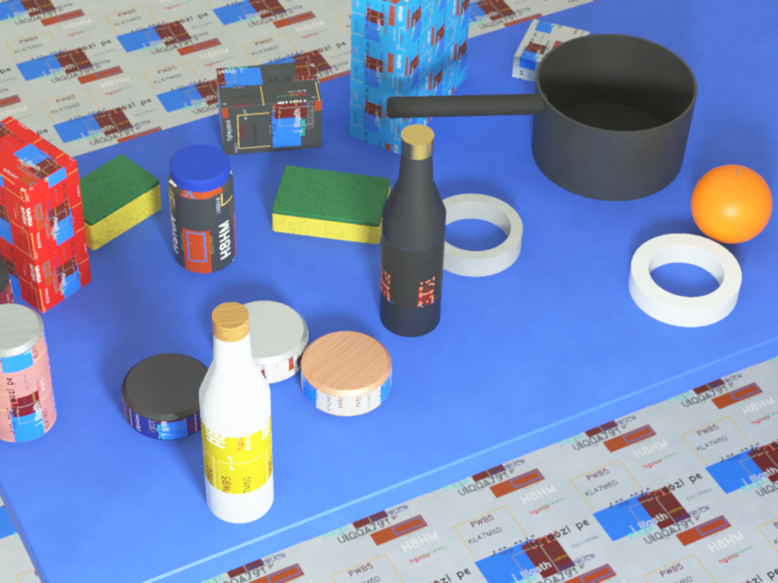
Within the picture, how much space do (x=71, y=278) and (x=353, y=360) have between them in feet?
1.00

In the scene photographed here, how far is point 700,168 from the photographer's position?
2012 millimetres

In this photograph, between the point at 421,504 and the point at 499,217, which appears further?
the point at 421,504

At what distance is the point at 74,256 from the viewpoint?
182.7 cm

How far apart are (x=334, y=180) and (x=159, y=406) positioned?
1.173 ft

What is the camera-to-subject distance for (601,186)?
1958mm

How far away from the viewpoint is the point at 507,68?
2.13 m

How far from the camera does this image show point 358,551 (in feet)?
7.85

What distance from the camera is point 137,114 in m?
3.02

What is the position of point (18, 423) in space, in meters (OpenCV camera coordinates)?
(-0.335, 0.119, 1.690)

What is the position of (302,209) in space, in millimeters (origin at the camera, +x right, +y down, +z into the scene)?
(-89, -84, 1906)

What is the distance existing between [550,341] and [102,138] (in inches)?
52.59

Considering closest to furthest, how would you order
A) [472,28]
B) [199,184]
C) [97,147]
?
[199,184] → [97,147] → [472,28]

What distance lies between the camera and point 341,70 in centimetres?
311.0

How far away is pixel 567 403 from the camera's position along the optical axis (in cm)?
176.3

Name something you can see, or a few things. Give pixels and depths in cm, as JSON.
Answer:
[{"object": "pot", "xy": [598, 99], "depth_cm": 208.0}]

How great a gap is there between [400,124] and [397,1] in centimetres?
15.2

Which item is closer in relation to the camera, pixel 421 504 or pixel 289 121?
pixel 289 121
